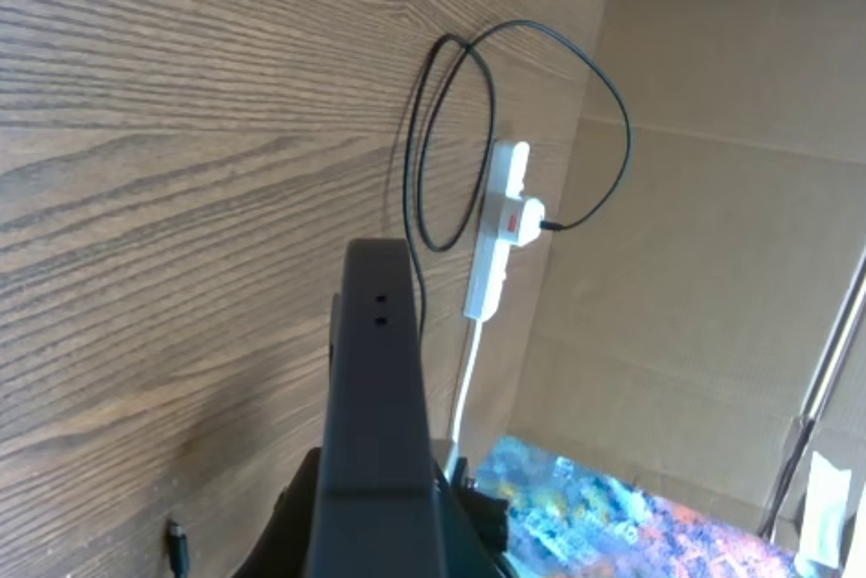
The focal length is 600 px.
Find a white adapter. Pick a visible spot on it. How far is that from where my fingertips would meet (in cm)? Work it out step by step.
Where the fingertips would meet: pixel (375, 479), depth: about 9.5 cm
White adapter: pixel (512, 212), depth: about 63.6 cm
Forward = object depth - fingertip depth = 63.6 - 9.5 = 54.1 cm
Right of the fingertips: about 14.0 cm
Down from the fingertips: about -9.3 cm
Total distance = sqrt(forward^2 + right^2 + down^2) = sqrt(54.1^2 + 14.0^2 + (-9.3)^2) = 56.7 cm
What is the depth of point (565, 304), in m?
1.05
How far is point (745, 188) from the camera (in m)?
0.88
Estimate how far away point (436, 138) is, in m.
0.51
